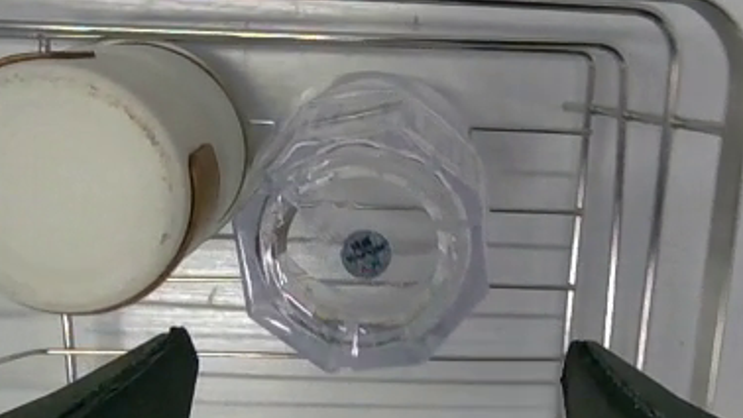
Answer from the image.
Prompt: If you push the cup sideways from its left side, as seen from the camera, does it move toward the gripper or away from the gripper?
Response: toward the gripper

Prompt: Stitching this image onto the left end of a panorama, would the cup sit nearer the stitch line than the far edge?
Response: no

